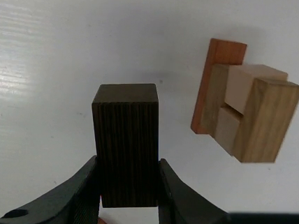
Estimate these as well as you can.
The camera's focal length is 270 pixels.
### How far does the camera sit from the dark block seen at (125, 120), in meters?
0.123 m.

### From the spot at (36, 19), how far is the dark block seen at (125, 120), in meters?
0.135 m.

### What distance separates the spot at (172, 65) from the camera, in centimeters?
24.9 cm.

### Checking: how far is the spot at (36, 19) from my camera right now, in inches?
8.2 in.

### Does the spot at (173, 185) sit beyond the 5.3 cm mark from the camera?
Yes.

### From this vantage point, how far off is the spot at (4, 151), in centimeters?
23.8 cm.

